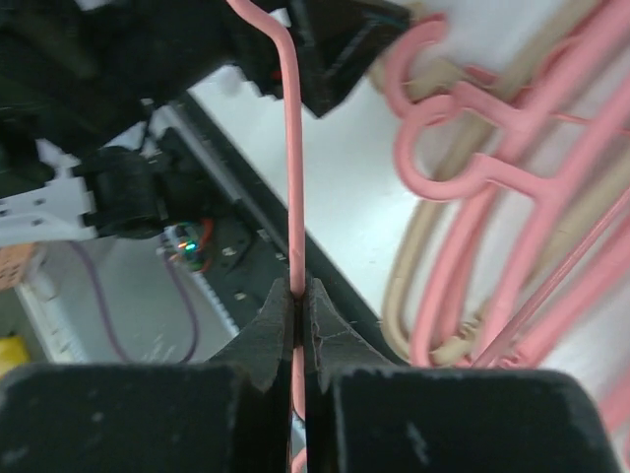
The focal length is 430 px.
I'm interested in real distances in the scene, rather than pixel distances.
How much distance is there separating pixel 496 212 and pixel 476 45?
13.0cm

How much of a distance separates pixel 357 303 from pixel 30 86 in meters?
0.323

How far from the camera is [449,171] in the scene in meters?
0.350

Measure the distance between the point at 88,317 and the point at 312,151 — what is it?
20.86 inches

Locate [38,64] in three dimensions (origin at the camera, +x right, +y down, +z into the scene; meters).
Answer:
(-0.104, -0.065, 0.156)

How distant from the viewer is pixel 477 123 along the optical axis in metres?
0.335

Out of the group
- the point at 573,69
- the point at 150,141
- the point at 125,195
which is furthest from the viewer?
the point at 150,141

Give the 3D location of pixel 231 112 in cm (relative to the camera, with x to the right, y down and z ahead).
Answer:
(-9.5, -14.1, 48.5)

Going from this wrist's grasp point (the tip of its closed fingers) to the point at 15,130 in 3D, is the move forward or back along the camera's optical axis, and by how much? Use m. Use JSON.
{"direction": "forward", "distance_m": 0.059}

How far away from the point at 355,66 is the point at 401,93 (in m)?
0.120

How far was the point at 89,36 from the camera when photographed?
0.584 ft

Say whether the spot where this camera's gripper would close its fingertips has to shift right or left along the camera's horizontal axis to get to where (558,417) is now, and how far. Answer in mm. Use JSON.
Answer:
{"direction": "right", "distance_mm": 24}

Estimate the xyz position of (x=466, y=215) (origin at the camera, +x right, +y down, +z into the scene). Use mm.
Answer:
(116, -16, 329)

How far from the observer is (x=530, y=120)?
0.297 metres

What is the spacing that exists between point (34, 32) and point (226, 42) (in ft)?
0.326

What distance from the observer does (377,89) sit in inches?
14.85

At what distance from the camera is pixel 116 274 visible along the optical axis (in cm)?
64.7

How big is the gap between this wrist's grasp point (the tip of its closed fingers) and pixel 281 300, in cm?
3.2

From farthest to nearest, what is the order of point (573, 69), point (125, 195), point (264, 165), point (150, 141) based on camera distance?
point (150, 141) → point (264, 165) → point (125, 195) → point (573, 69)

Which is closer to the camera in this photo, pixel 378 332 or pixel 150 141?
pixel 378 332

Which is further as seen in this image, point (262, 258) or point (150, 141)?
point (150, 141)

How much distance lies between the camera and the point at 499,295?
0.314m

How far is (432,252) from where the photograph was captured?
1.202ft

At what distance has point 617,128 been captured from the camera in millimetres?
269

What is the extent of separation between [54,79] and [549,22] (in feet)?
1.035

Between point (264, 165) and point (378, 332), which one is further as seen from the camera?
point (264, 165)

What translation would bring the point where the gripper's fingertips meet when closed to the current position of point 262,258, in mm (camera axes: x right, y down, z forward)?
(-53, 7, 323)
